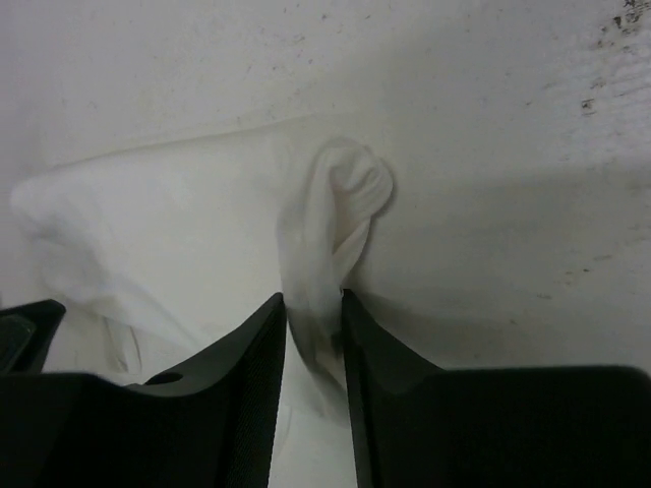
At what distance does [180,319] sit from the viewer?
9.07 inches

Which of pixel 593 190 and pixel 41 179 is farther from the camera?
pixel 41 179

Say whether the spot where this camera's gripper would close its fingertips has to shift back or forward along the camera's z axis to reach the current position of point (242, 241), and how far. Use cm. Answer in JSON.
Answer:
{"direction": "forward", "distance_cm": 3.3}

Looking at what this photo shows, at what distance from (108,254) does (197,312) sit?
0.10m

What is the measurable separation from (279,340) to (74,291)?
27.7 centimetres

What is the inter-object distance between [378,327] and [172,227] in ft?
0.50

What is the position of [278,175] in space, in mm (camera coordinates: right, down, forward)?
(-19, -29, 158)

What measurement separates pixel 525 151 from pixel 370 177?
4.7 cm

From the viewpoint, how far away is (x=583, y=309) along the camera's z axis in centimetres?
10.2

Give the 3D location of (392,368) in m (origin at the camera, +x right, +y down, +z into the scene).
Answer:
(0.013, 0.024, 0.078)

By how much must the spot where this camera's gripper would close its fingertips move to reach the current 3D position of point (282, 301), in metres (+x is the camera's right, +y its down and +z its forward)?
(-0.010, -0.001, -0.013)

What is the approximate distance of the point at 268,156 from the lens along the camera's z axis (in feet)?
0.53

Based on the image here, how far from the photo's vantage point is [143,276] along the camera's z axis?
0.25 m

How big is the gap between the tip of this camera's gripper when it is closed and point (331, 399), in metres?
0.04

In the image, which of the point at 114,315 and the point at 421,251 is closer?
the point at 421,251

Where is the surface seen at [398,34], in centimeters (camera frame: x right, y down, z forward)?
(2.1, -6.4, 11.9)

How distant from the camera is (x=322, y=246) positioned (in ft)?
0.46

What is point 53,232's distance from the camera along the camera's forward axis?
312 mm

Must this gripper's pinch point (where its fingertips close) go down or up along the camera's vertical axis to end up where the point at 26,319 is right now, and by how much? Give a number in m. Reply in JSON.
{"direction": "down", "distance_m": 0.022}

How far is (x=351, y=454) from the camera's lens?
16.7 centimetres

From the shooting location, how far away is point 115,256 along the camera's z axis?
10.54 inches

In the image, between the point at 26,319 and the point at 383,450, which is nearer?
the point at 383,450

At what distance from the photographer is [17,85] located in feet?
1.11

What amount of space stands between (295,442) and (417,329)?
97 millimetres

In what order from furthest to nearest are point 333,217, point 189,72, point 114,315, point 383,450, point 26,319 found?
point 114,315
point 26,319
point 189,72
point 333,217
point 383,450

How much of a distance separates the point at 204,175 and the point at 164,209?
0.04 metres

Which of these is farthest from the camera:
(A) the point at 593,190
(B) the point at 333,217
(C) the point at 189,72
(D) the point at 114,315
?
(D) the point at 114,315
